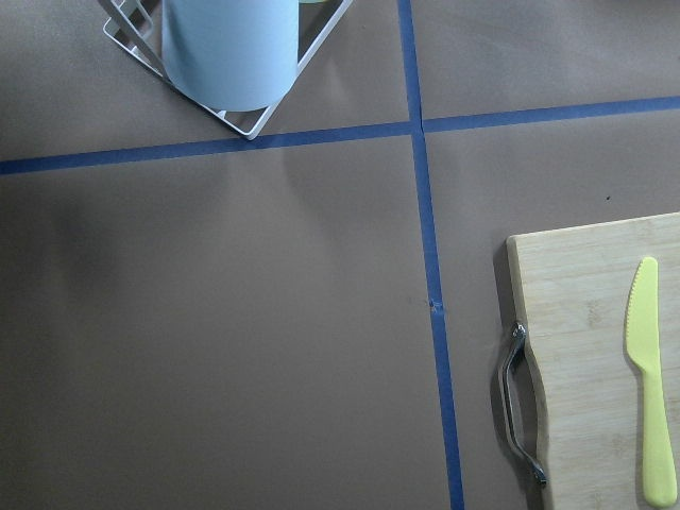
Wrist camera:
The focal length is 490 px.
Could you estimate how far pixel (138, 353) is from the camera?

about 0.356 m

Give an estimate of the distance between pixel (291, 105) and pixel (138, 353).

about 0.212 m

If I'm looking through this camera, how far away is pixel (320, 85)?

about 0.369 m

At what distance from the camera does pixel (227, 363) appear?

about 0.357 m

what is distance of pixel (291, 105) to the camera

about 0.368 m

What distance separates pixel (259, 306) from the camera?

about 0.360 m

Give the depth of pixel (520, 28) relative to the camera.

about 0.375 m

